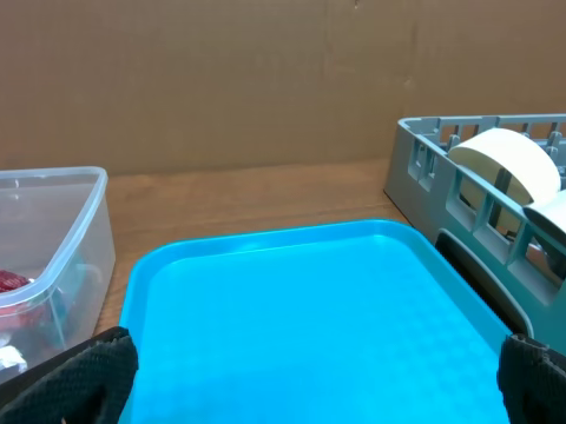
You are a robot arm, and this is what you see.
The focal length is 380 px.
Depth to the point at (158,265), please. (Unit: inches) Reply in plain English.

That's 15.5 inches.

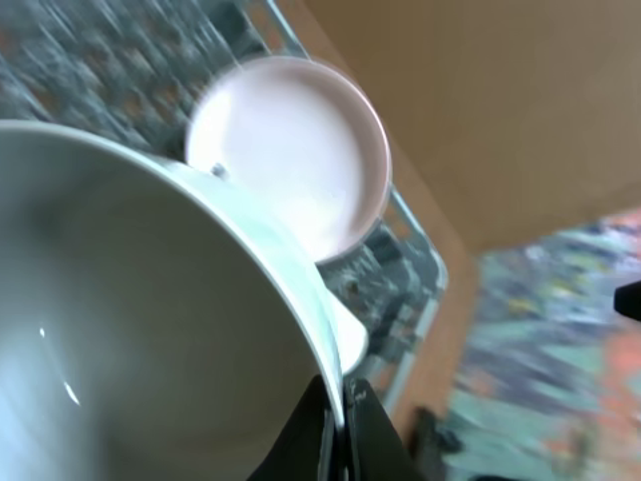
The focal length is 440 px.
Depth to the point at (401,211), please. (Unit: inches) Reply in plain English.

That's 22.3 inches.

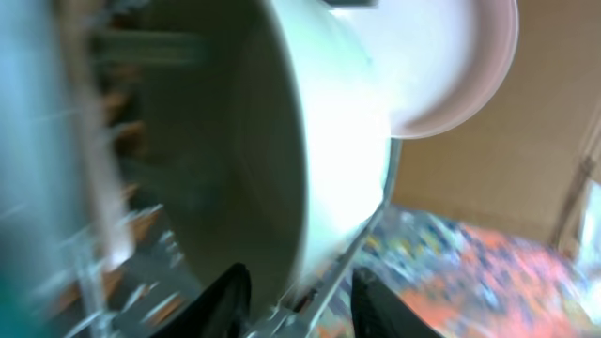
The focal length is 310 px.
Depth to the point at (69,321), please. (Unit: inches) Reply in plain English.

That's 6.3 inches.

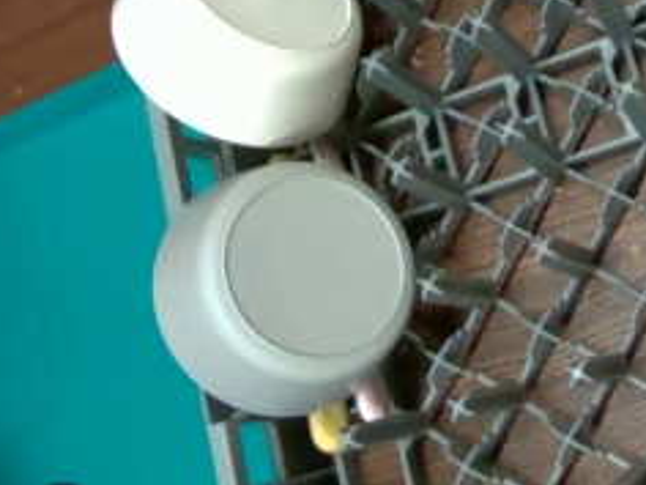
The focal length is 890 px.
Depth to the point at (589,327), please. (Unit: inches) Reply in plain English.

That's 16.7 inches.

